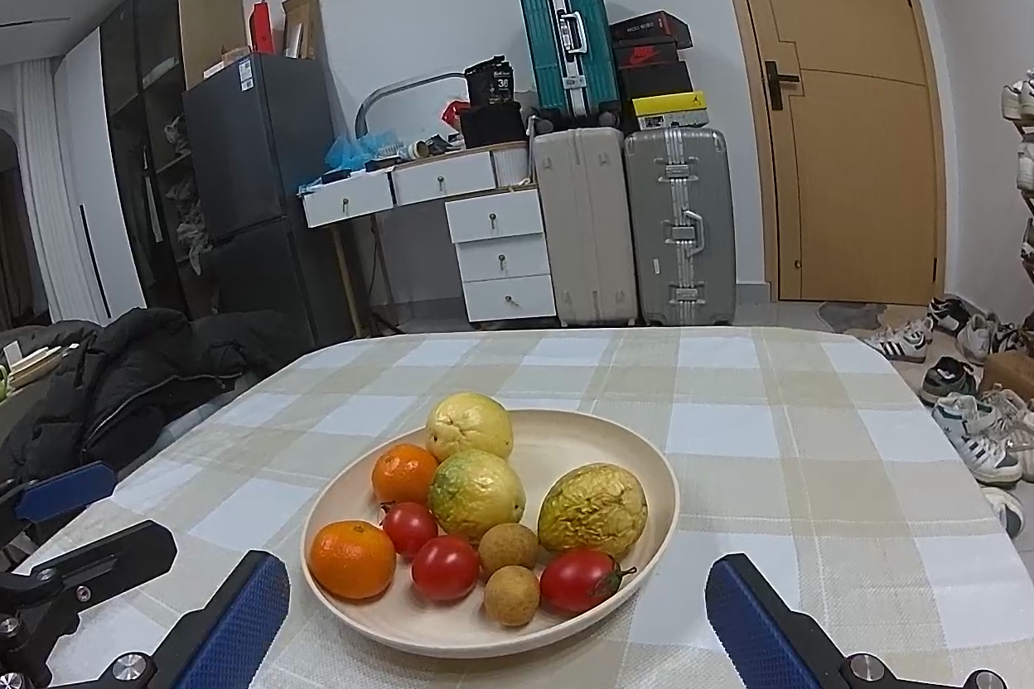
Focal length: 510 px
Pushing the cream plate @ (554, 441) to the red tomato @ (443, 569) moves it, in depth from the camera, closer
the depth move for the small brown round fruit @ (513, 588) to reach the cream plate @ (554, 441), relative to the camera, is farther
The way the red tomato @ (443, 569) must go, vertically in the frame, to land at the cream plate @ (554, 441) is up.
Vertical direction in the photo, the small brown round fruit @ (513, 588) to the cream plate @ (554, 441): up.
